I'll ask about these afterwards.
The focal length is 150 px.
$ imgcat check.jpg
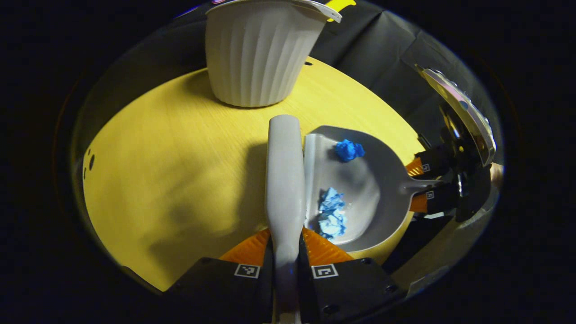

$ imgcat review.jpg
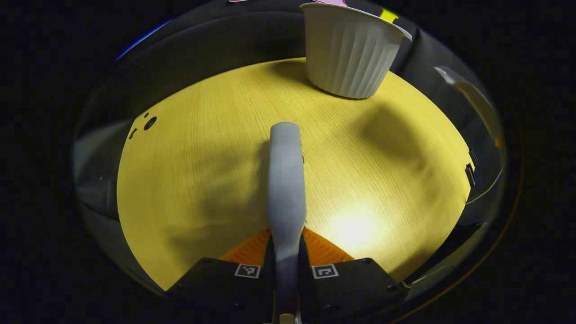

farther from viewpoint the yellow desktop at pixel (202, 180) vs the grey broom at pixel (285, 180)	The yellow desktop.
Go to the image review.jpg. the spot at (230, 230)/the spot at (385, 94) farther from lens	The spot at (385, 94).
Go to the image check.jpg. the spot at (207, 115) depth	21.4 cm.
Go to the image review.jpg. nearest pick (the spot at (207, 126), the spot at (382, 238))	The spot at (382, 238).
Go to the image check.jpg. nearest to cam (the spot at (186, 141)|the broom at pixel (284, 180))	The broom at pixel (284, 180).
